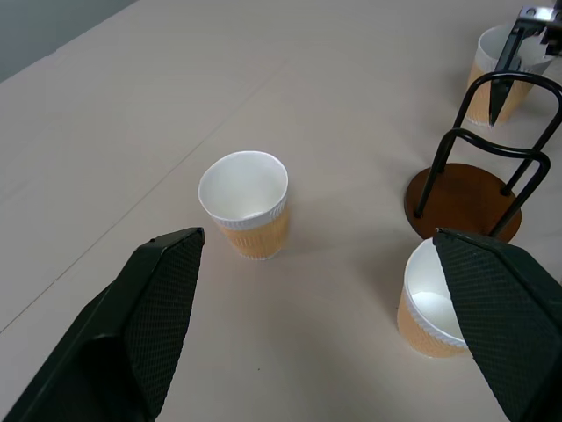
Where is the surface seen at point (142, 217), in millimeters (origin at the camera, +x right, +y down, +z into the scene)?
(-154, 6, 382)

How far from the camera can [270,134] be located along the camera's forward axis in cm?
42.9

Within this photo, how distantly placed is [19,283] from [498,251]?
42.9cm

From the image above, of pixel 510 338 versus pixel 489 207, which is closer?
pixel 510 338

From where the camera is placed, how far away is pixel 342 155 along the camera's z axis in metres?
0.40

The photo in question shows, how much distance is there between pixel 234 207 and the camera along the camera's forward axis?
0.32 m

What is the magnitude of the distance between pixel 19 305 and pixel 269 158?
29.1 centimetres

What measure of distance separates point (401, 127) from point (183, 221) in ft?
0.89

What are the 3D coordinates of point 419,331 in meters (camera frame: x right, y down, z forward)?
(0.090, 0.079, 0.227)

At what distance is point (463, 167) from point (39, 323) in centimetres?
45.1

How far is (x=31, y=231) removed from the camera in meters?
0.39

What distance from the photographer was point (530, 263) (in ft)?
0.24

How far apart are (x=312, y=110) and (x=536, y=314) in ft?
1.34

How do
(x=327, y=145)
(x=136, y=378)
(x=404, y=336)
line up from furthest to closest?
1. (x=327, y=145)
2. (x=404, y=336)
3. (x=136, y=378)

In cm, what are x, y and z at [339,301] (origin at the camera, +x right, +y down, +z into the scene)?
(5.1, 7.9, 30.8)

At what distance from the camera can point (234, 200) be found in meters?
0.32

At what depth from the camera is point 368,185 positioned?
371 mm

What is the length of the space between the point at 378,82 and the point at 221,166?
272 mm

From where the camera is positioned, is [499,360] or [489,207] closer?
[499,360]

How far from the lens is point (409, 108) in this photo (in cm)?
42.4

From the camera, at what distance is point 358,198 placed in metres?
0.36

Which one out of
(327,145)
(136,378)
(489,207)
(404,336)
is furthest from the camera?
(327,145)

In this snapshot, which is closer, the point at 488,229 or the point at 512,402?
the point at 512,402
